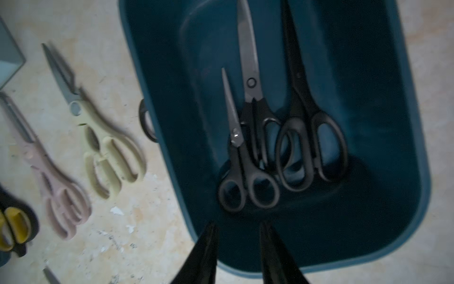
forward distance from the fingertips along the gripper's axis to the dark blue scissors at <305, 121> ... 8 cm.
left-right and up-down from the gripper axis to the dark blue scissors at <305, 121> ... Right 7 cm / up 3 cm.
